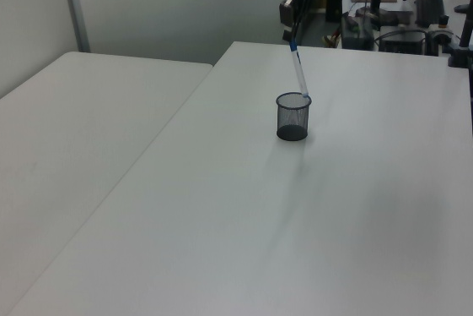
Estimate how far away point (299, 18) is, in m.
1.144
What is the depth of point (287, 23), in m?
1.114
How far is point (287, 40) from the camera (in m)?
1.162
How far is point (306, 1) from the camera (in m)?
1.113
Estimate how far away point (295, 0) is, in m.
1.076
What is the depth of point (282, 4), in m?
1.073
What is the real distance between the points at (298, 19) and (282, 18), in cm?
6.0
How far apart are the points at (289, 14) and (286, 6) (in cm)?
2.0
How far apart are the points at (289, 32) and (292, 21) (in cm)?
3.2
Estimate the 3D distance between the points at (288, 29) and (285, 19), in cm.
2.9
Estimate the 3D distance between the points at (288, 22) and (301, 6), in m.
0.042
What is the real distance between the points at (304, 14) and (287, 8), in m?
0.099
